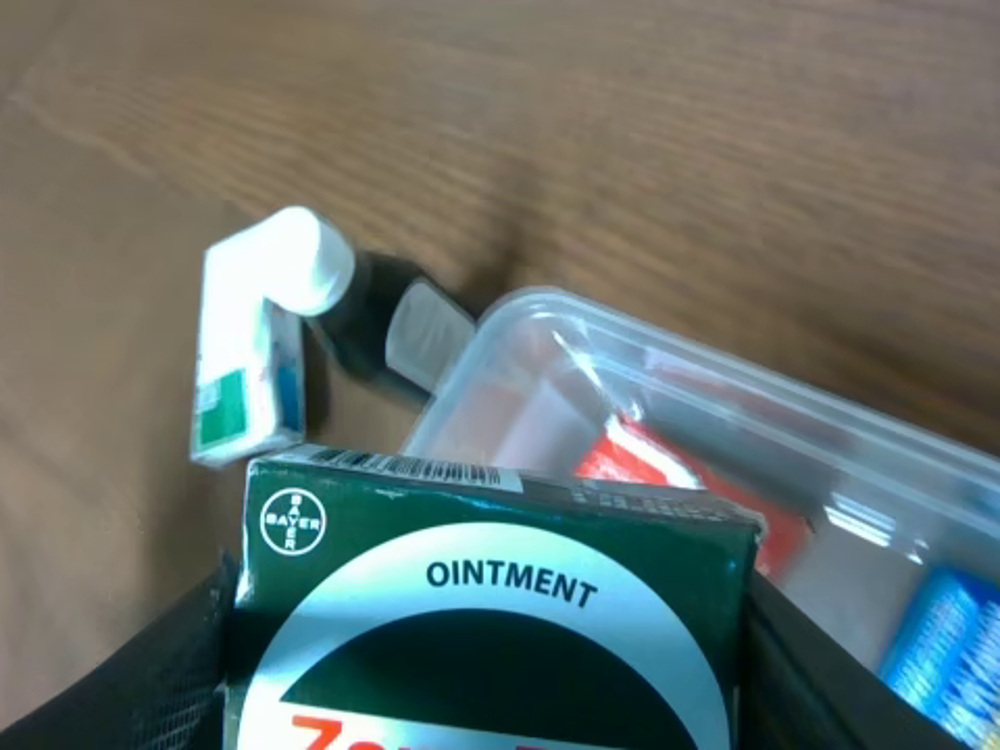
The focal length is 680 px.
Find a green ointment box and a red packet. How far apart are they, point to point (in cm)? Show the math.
Green ointment box: at (488, 607), depth ≈ 7.7 cm
Red packet: at (632, 457), depth ≈ 21.7 cm
Offset in the image plane ≈ 4.6 cm
Depth offset = 21.7 - 7.7 = 14.0 cm
Distance = sqrt(offset in the image plane^2 + depth offset^2) = sqrt(4.6^2 + 14.0^2) = 14.7 cm
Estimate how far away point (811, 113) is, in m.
0.273
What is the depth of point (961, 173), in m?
0.241
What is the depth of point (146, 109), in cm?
49.7
